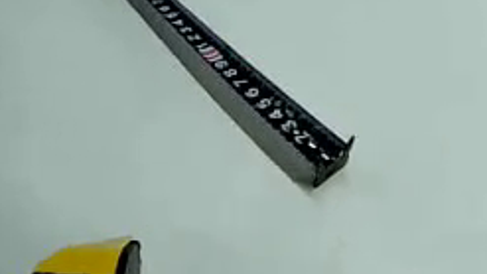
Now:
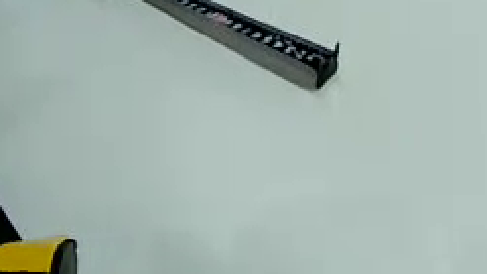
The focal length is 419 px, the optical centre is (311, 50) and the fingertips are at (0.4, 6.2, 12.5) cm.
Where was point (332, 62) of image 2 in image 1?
[339, 156]
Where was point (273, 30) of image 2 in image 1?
[274, 91]
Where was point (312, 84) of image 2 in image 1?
[307, 180]
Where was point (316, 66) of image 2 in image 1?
[316, 159]
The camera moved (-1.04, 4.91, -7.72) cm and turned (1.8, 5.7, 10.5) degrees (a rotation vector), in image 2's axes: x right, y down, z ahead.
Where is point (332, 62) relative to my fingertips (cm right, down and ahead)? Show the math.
Same point in image 1: (339, 156)
Lens distortion: small
Without the rotation = (339, 156) rotated by (-1.8, -5.7, -10.5) degrees = (318, 166)
Shift in y = 166 - 62 = 104 px
Pixels from centre = 166 - 50 = 116 px
Depth = (focal length * move down - pixels from centre * move ahead) / shift = (419 * 4.91 - 116 * (-7.72)) / 104 = (2057.29 - (-895.52)) / 104 = 2952.81 / 104 = 28.4 cm
Right of the camera = (x - centre x) * depth / focal length = (332 - 311) * 28.4 / 419 = 1.4 cm
Down from the camera = (y - centre y) * depth / focal length = (62 - 50) * 28.4 / 419 = 0.8 cm
Offset = (right, down, depth) - fingertips = (1.4, 0.8, 28.4) - (0.4, 6.2, 12.5) = (1.0, -5.4, 15.9) cm
Is that point where the fingertips would close? no
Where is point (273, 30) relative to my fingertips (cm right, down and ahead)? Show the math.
Same point in image 1: (274, 91)
Lens distortion: small
Without the rotation = (274, 91) rotated by (-1.8, -5.7, -10.5) degrees = (241, 115)
Shift in y = 115 - 30 = 85 px
Pixels from centre = 115 - 50 = 65 px
Depth = (focal length * move down - pixels from centre * move ahead) / shift = (419 * 4.91 - 65 * (-7.72)) / 85 = (2057.29 - (-501.8)) / 85 = 2559.09 / 85 = 30.1 cm
Right of the camera = (x - centre x) * depth / focal length = (273 - 311) * 30.1 / 419 = -2.7 cm
Down from the camera = (y - centre y) * depth / focal length = (30 - 50) * 30.1 / 419 = -1.4 cm
Offset = (right, down, depth) - fingertips = (-2.7, -1.4, 30.1) - (0.4, 6.2, 12.5) = (-3.1, -7.6, 17.6) cm
Is that point where the fingertips would close? no
